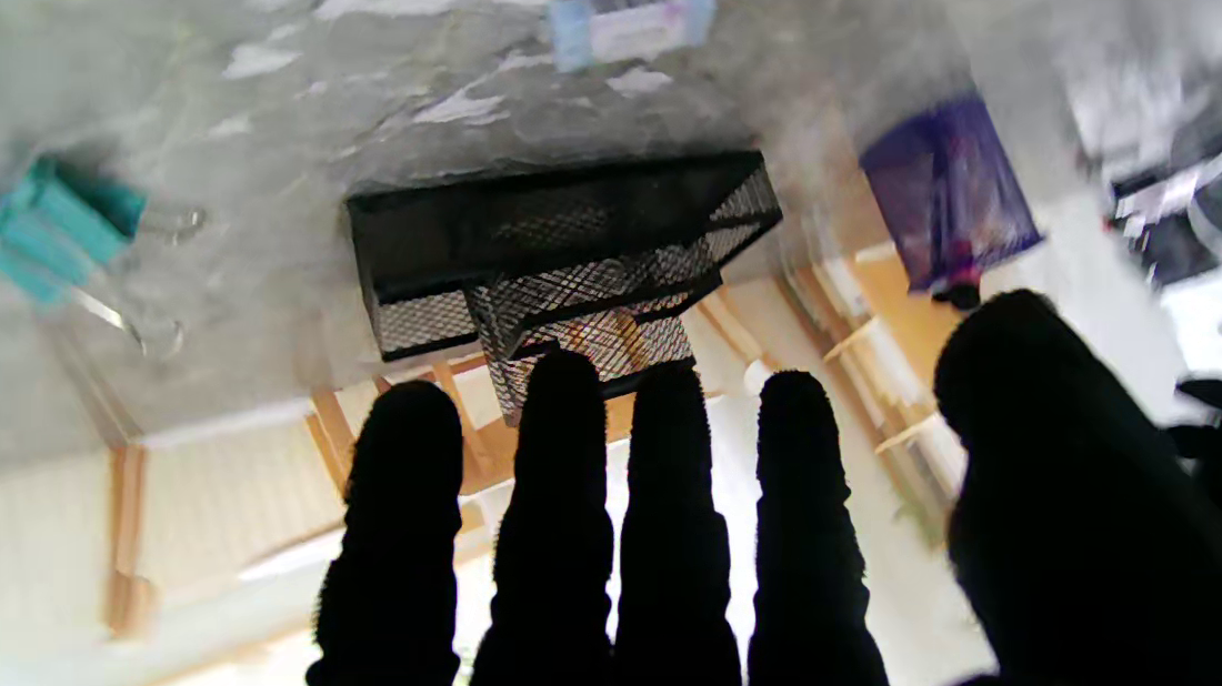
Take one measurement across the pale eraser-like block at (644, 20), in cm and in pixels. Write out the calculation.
Physical size ≈ 5.6 cm
Edges: (550, 39), (715, 6)
Size in pixels = √((715 - 550)² + (39 - 6)²) = 168 px
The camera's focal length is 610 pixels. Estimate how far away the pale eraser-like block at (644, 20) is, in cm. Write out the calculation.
Depth = focal length × physical size / size in pixels = 610 × 5.6 / 168 = 20.3 cm
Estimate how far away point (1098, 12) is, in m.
0.307
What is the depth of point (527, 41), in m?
0.188
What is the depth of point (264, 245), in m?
0.248
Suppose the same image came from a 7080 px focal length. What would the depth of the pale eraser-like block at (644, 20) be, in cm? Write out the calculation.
Depth = focal length × physical size / size in pixels = 7080 × 5.6 / 168 = 236.0 cm
